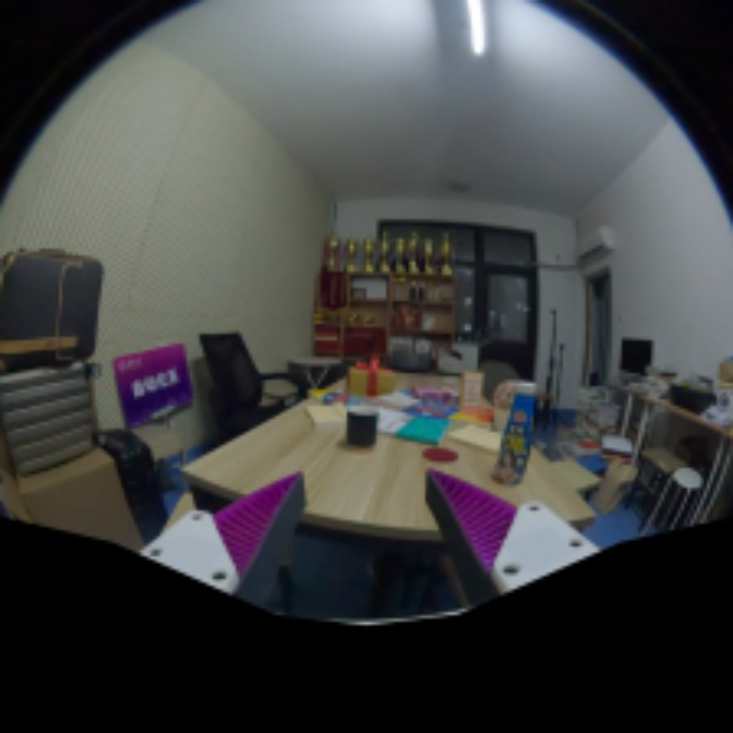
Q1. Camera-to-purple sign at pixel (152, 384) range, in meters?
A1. ~1.36 metres

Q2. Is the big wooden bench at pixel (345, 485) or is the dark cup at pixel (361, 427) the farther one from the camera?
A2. the dark cup

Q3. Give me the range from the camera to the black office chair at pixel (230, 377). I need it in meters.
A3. ~1.75 metres

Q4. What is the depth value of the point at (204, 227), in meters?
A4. ~1.65 metres

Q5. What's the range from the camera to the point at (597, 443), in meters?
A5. ~1.72 metres

